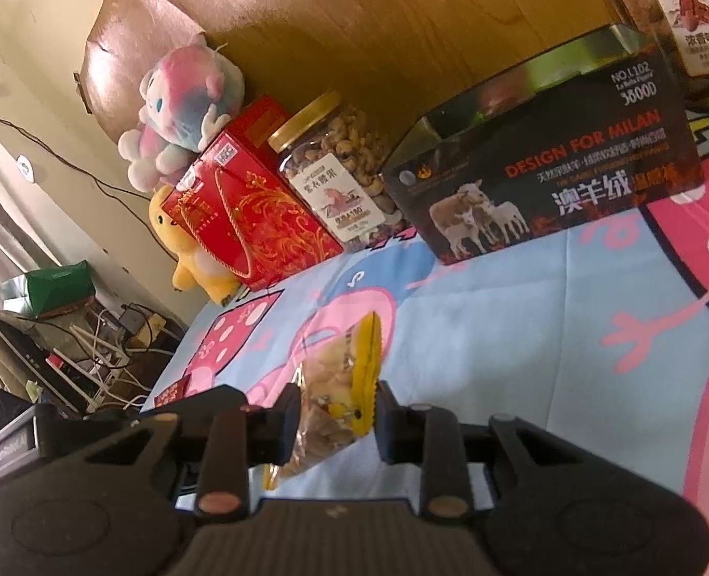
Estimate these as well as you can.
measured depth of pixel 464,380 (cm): 18.8
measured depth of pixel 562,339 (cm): 16.1
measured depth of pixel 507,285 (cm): 21.4
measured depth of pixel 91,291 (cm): 80.2
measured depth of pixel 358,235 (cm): 39.5
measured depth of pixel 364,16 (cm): 34.4
